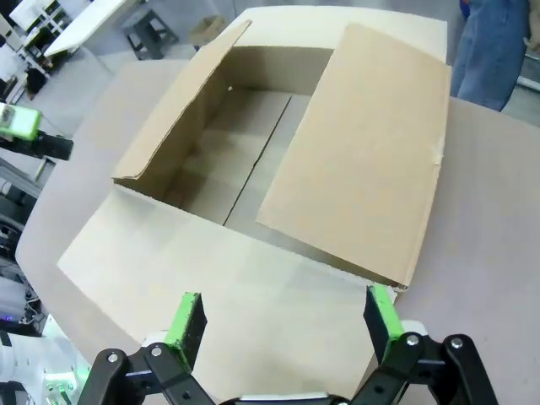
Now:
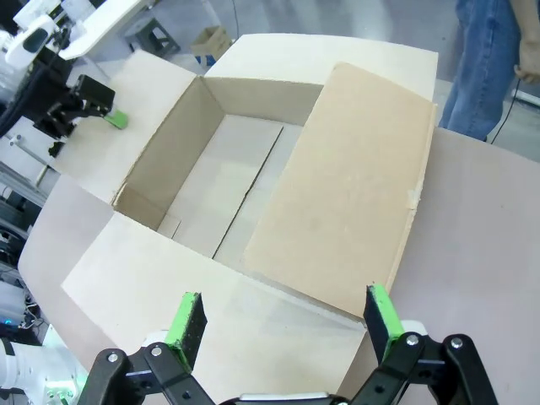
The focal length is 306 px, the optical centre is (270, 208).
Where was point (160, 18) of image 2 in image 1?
[158, 10]
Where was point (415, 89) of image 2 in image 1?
[428, 53]
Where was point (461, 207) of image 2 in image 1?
[479, 173]
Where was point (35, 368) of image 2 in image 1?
[33, 359]
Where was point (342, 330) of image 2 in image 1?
hidden
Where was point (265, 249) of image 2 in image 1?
[283, 204]
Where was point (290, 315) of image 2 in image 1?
[311, 282]
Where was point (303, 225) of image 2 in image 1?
[324, 179]
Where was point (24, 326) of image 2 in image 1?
[24, 321]
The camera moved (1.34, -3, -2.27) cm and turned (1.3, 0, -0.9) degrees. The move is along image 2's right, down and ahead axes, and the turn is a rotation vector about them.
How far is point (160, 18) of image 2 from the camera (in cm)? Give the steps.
Same point in image 1: (158, 10)
Lens distortion: too large to triangulate
Estimated depth ≈ 271.4 cm
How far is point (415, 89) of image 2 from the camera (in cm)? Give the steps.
Same point in image 1: (428, 53)
Lens distortion: too large to triangulate
Estimated depth ≈ 32.0 cm
